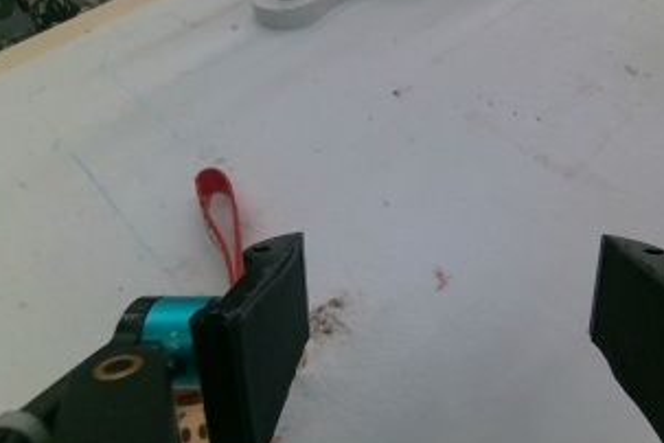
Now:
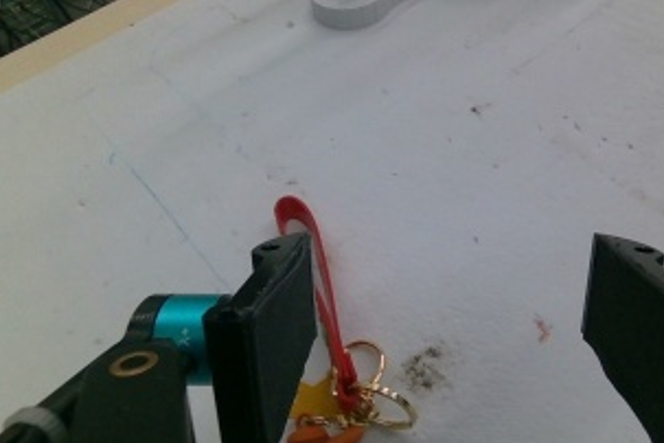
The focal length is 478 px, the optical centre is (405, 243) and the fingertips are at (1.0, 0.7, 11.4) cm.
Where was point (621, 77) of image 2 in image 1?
[534, 61]
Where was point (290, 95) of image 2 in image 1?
[227, 86]
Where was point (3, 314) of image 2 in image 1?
out of view
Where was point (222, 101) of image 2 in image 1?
[164, 94]
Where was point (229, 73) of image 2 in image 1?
[173, 70]
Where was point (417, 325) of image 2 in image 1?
[324, 280]
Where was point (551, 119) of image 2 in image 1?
[466, 98]
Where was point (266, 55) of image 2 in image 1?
[209, 54]
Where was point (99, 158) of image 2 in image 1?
[44, 147]
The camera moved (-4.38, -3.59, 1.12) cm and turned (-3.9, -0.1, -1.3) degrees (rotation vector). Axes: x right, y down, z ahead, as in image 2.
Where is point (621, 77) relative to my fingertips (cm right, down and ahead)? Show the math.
Match in image 1: (534, 61)
Lens distortion: small
Corrected for the turn = (534, 61) rotated by (3.9, 0.1, 1.3) degrees = (543, 26)
Disparity in x = 543 - 621 = -78 px
Pixels from centre = 543 - 405 = 138 px
Depth = (focal length * move right - pixels from centre * move ahead) / disparity = (478 * (-4.38) - 138 * 1.12) / (-78) = (-2093.64 - 154.56) / (-78) = -2248.2 / (-78) = 28.8 cm
Right of the camera ≈ 13.1 cm
Down from the camera ≈ -10.1 cm
From the fingertips = (right, down, depth) - fingertips = (13.1, -10.1, 28.8) - (1.0, 0.7, 11.4) = (12.1, -10.8, 17.4) cm
Would the fingertips close on that exact spot? no
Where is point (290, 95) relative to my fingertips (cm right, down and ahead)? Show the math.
Match in image 1: (227, 86)
Lens distortion: small
Corrected for the turn = (227, 86) rotated by (3.9, 0.1, 1.3) degrees = (227, 45)
Disparity in x = 227 - 290 = -63 px
Pixels from centre = 227 - 405 = -178 px
Depth = (focal length * move right - pixels from centre * move ahead) / disparity = (478 * (-4.38) - (-178) * 1.12) / (-63) = (-2093.64 - (-199.36)) / (-63) = -1894.28 / (-63) = 30.1 cm
Right of the camera = (x - centre x) * depth / focal length = (290 - 405) * 30.1 / 478 = -7.2 cm
Down from the camera = (y - centre y) * depth / focal length = (95 - 243) * 30.1 / 478 = -9.3 cm
From the fingertips = (right, down, depth) - fingertips = (-7.2, -9.3, 30.1) - (1.0, 0.7, 11.4) = (-8.2, -10.0, 18.7) cm
Would the fingertips close on that exact spot? no
